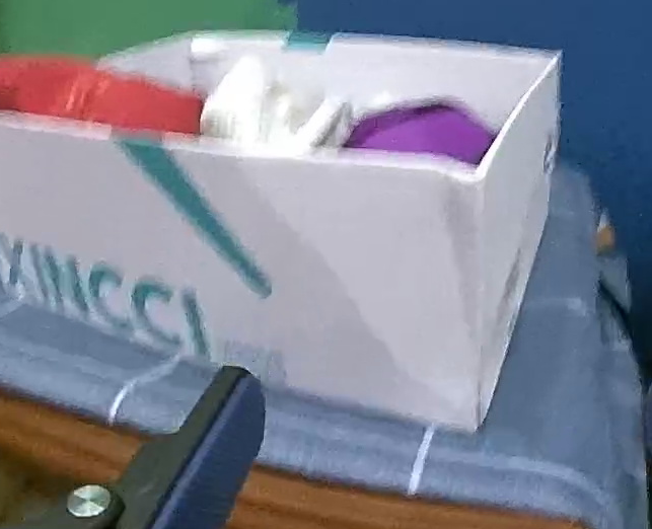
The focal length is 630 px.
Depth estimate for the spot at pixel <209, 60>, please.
47.2 cm
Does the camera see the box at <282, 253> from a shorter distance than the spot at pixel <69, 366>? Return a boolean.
True
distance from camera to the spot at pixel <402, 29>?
53.6 cm
